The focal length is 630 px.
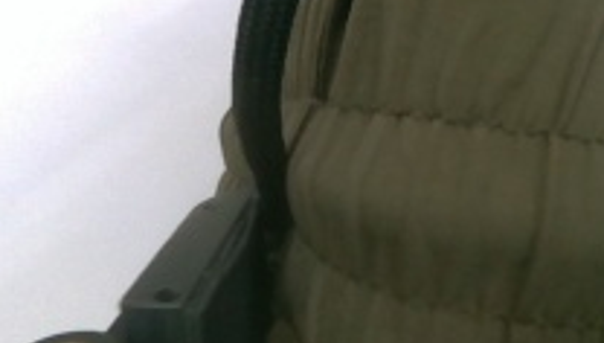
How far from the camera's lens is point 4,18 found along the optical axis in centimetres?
25.5

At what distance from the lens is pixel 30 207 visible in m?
0.214

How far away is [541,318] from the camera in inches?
2.57

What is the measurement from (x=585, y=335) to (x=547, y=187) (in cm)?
1.7

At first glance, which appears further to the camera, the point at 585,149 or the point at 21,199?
the point at 21,199

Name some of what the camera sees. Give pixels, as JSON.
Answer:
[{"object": "garment", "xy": [486, 140]}, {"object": "black cord", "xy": [259, 36]}]

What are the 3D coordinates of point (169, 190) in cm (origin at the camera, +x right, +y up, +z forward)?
(-4.2, -0.6, 21.1)

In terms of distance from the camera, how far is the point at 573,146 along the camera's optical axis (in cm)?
6.6

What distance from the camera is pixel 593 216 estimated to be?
0.063 metres

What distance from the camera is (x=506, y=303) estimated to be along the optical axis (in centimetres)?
6.6

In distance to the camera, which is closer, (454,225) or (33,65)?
(454,225)

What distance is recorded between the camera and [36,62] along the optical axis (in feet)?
0.798

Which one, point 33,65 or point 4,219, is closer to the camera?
point 4,219

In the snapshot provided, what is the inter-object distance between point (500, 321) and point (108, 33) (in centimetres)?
21.4

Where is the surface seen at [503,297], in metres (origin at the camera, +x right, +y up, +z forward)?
(0.022, -0.014, 0.066)

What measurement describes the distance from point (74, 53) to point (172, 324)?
198 mm

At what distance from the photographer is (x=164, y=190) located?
0.211 meters

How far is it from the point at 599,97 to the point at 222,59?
0.183 metres
